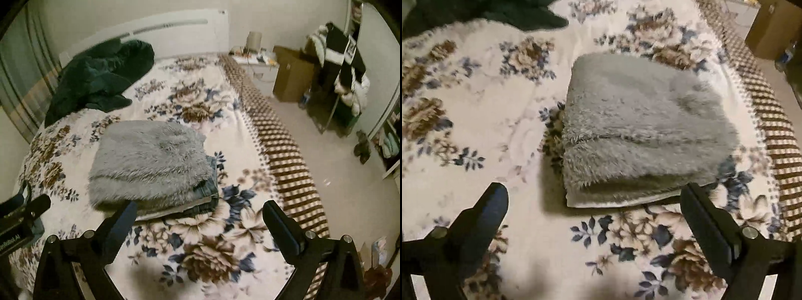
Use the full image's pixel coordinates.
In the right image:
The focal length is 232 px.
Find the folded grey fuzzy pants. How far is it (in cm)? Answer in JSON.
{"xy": [640, 123], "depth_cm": 31.5}
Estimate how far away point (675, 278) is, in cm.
34.2
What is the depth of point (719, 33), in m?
0.789
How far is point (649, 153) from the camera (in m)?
0.299
